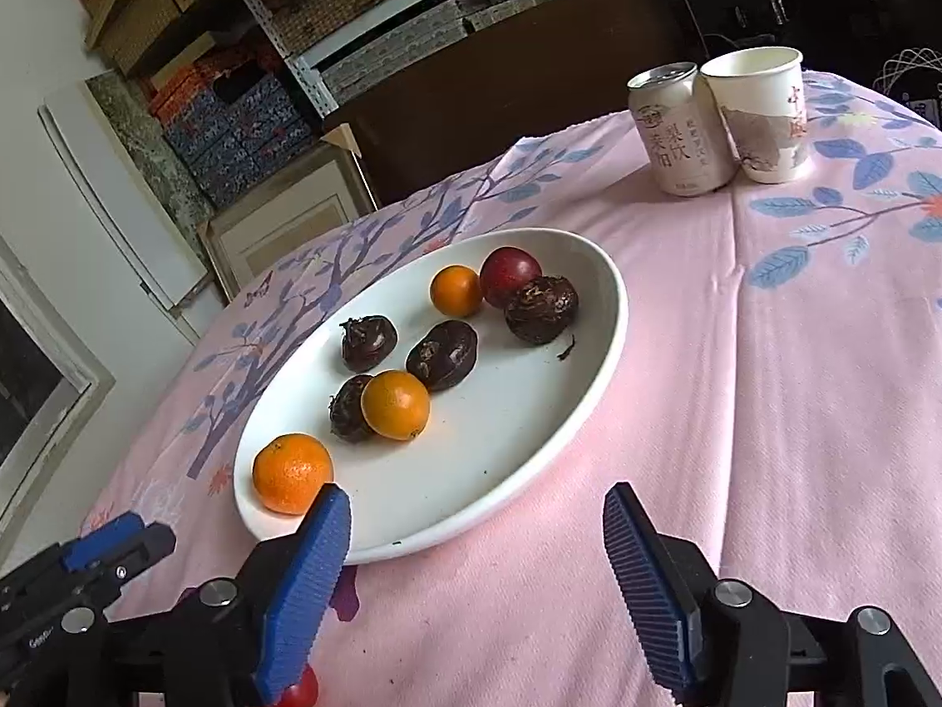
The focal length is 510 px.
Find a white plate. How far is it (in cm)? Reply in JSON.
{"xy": [496, 428], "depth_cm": 25.5}
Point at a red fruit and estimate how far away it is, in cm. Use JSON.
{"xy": [510, 267], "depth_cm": 30.2}
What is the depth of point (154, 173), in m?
1.331
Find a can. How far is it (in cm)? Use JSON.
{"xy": [672, 101], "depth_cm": 29.2}
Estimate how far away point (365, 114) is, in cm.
115.1
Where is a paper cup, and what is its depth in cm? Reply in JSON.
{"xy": [755, 83], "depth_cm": 24.5}
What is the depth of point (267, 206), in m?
1.319
